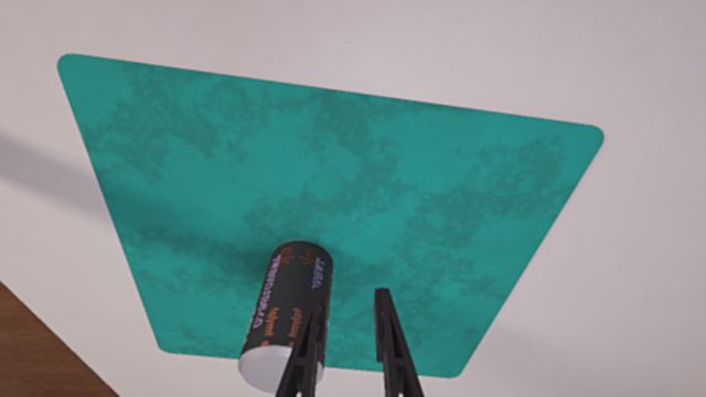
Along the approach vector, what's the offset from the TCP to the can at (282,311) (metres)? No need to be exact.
0.09 metres
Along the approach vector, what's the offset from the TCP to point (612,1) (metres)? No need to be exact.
0.17 metres
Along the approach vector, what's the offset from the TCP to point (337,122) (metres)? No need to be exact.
0.17 metres
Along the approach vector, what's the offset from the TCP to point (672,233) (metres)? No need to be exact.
0.18 metres
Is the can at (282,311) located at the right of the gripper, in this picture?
No
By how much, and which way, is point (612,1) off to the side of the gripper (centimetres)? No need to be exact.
17 centimetres right
